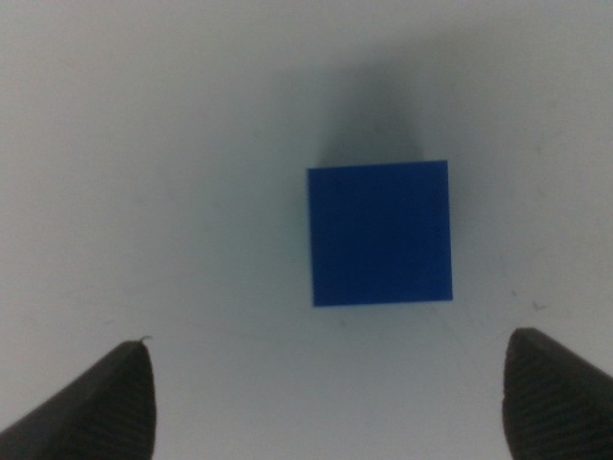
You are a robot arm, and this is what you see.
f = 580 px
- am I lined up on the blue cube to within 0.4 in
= No
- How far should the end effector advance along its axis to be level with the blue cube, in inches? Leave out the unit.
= 4
